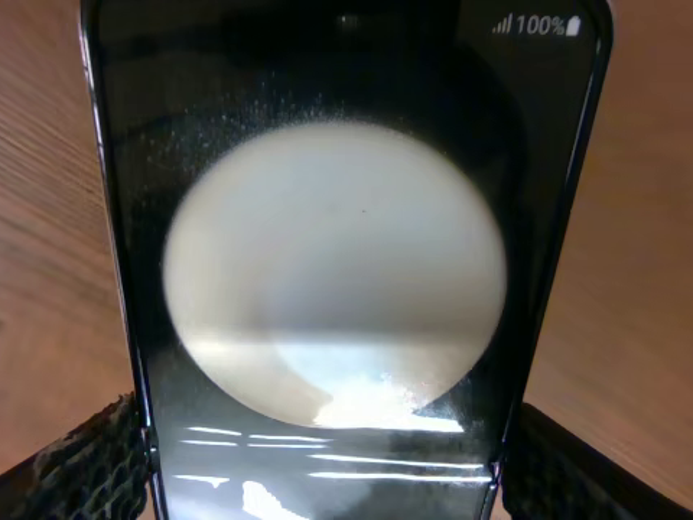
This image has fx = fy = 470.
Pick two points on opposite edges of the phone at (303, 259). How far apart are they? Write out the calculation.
Actual size: about 7.2 cm
Endpoints: (116, 259), (556, 259)
Size in pixels = 556 - 116 = 440 px
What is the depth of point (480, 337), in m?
0.080
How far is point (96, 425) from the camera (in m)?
0.078
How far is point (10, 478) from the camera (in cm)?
6.2
